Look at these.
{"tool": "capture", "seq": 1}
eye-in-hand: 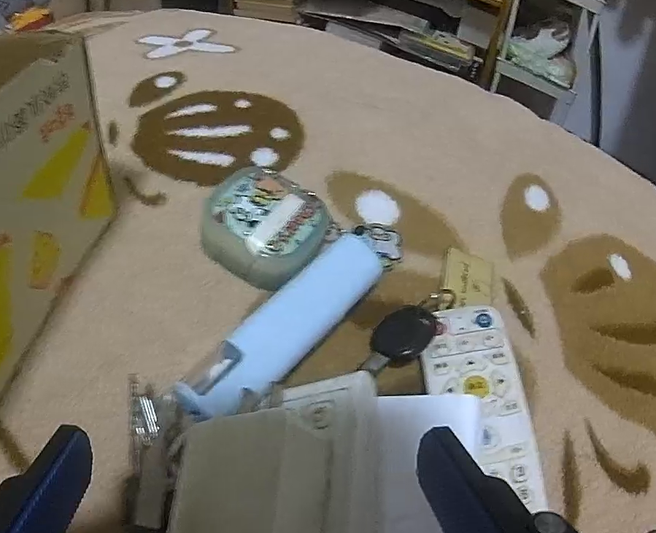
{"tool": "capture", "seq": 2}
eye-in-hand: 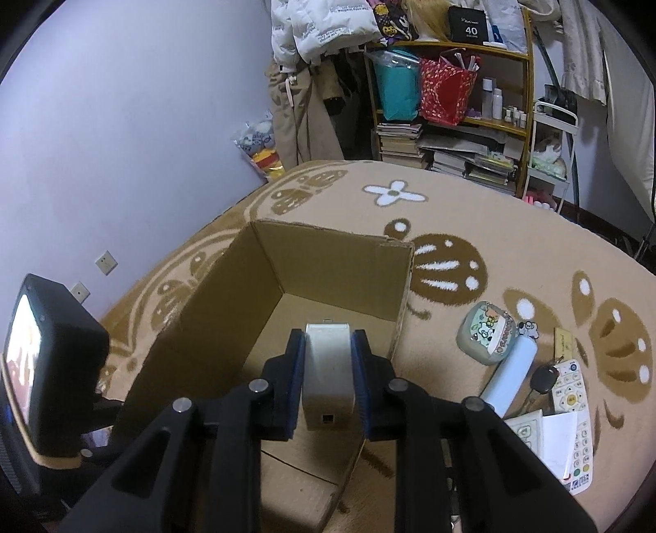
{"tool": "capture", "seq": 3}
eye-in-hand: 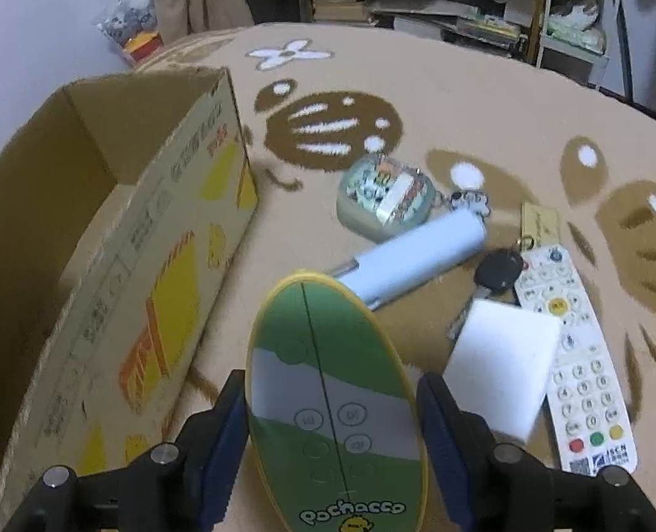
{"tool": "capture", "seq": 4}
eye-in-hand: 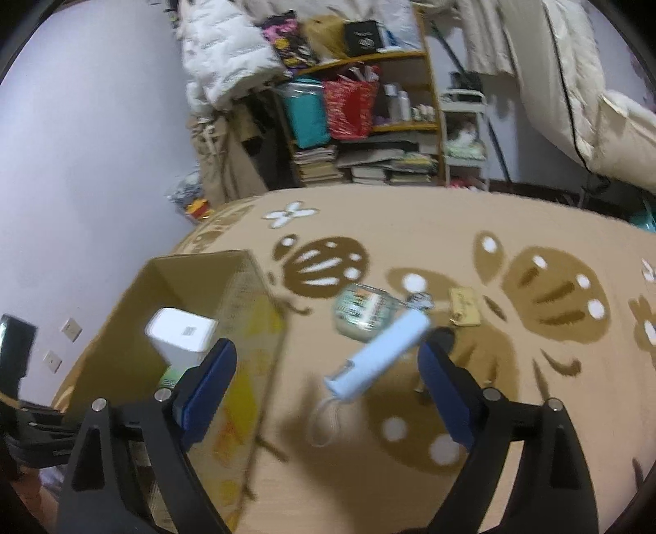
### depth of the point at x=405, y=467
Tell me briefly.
Around 14.6 cm.

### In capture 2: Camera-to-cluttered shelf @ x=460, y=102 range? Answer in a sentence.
It's about 66.1 cm away.

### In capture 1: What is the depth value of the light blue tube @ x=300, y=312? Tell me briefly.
Estimated at 18.3 cm.

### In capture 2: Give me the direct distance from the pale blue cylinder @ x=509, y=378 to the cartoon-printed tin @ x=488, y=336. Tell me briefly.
Around 4.4 cm, point to point.

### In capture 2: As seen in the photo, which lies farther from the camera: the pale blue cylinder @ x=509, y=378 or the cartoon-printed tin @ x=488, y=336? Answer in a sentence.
The cartoon-printed tin is more distant.

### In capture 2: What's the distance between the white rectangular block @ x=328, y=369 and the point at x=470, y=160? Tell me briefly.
Somewhere around 109.7 cm.

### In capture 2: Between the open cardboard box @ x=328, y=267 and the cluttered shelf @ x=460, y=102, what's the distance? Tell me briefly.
roughly 88.3 cm

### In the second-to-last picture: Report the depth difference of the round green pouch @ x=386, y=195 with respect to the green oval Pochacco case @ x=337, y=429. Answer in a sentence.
The round green pouch @ x=386, y=195 sits 12.4 cm further back.

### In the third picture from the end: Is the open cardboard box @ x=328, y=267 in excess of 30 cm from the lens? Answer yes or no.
no

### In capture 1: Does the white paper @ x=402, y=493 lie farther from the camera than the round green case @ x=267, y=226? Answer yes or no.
no

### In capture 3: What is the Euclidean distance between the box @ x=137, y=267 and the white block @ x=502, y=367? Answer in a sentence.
I get 16.5 cm.

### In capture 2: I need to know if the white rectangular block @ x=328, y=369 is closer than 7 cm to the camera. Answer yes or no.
no

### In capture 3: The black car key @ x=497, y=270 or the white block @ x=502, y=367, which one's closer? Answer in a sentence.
The white block is closest.

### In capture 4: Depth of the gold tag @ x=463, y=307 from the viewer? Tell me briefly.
Looks like 23.4 cm.

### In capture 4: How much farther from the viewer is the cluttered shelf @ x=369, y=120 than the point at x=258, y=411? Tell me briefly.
Something like 64.8 cm.

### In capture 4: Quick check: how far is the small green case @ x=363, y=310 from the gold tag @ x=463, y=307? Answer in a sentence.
I get 10.7 cm.

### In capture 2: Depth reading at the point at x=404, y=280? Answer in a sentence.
I'd estimate 19.3 cm.

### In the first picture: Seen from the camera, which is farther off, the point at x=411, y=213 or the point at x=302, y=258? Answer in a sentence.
My answer is the point at x=411, y=213.

